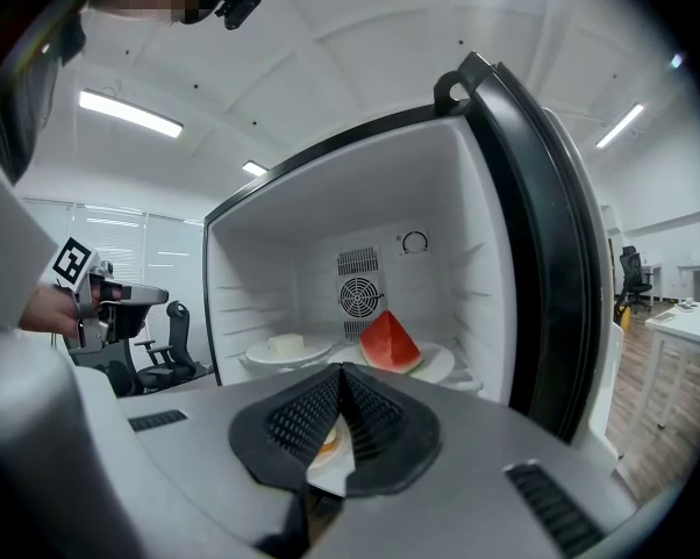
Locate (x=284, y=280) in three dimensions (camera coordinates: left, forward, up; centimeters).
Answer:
(15.7, 40.3, -0.3)

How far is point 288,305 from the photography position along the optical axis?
408 millimetres

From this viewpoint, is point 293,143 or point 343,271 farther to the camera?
point 293,143

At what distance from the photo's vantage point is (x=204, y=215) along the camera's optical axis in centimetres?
237.9

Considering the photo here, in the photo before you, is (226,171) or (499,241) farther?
(226,171)

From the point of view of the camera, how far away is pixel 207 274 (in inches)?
9.75

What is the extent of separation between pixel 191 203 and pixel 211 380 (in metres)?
3.09

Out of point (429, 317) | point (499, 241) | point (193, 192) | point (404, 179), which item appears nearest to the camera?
point (499, 241)

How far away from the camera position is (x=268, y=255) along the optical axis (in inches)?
14.37

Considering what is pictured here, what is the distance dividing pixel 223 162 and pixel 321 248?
367.9 cm

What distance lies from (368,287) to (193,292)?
303.3 cm

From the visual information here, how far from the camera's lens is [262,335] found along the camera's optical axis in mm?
323

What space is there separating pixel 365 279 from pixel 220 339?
0.973 feet

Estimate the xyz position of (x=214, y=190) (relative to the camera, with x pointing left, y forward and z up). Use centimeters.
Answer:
(248.9, 254.3, 166.5)

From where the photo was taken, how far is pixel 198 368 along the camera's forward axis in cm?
161.2

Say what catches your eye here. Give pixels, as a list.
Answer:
- watermelon (388, 342)
- pale block (284, 346)

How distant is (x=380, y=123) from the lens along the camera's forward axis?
142mm

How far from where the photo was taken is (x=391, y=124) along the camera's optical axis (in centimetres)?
13.9
